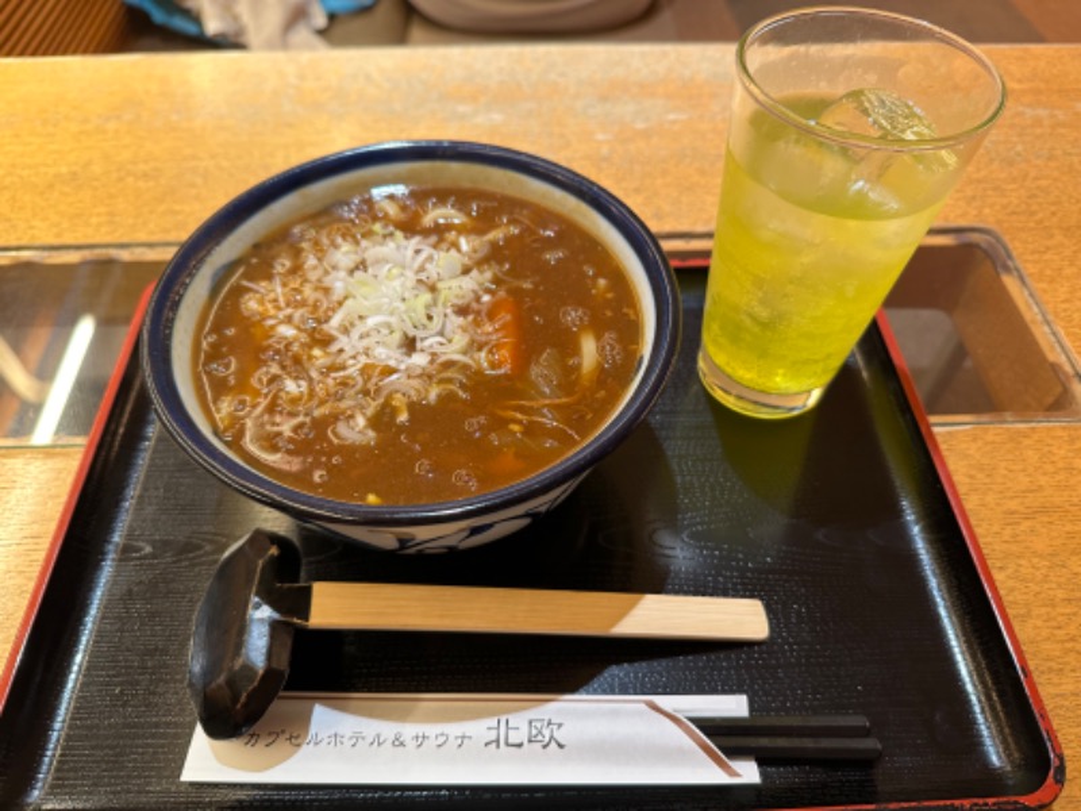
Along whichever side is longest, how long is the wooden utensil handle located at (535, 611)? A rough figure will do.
Approximately 15 centimeters.
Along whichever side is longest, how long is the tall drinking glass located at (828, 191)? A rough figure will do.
Approximately 15 centimeters.
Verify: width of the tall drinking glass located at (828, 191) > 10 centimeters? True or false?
False.
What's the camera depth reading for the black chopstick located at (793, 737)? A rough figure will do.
Depth: 34 centimeters.
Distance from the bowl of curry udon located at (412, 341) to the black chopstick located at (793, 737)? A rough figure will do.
Roughly 19 centimeters.
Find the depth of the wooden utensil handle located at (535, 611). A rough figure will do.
Somewhere near 36 centimeters.
